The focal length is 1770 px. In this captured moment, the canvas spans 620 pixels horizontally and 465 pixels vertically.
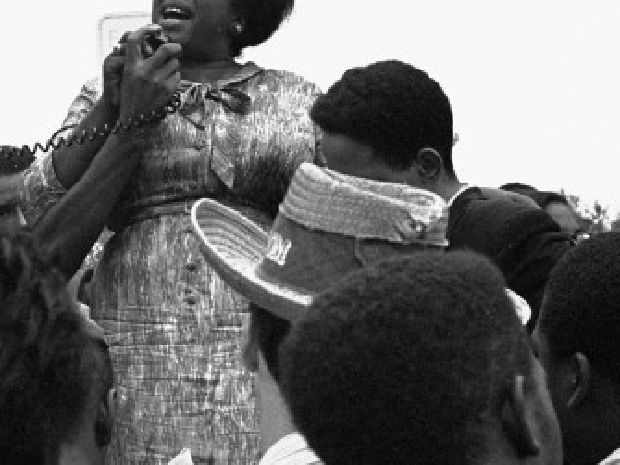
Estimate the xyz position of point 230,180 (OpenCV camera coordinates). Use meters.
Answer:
(-0.19, -0.13, 4.30)

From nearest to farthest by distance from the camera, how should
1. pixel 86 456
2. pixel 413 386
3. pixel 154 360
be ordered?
pixel 413 386 < pixel 86 456 < pixel 154 360

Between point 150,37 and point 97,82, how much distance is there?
1.12 ft

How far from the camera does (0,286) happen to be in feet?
7.07

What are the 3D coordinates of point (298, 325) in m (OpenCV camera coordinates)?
(-0.02, 0.13, 2.53)

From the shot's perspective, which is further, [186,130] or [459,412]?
[186,130]

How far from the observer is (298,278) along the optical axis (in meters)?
3.40

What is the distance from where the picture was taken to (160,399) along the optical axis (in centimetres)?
419

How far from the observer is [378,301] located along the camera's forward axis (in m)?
2.46

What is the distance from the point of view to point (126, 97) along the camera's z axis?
4.27 meters

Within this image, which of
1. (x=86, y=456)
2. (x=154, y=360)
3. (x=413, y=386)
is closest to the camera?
(x=413, y=386)

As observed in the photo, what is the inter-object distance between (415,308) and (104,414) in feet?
4.66

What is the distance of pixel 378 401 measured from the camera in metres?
2.40

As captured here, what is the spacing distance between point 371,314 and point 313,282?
0.95 m

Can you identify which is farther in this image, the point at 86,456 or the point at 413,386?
the point at 86,456

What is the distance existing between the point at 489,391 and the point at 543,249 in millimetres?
2090

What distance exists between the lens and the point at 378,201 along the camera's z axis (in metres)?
3.47

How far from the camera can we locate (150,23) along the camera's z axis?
462 cm

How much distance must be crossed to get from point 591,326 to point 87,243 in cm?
139

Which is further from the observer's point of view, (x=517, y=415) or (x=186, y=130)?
(x=186, y=130)

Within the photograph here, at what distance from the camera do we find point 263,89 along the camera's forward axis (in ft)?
14.7

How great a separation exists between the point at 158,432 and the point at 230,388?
0.20 m

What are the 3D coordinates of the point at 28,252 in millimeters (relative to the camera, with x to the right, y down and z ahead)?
(-356, 26, 2226)
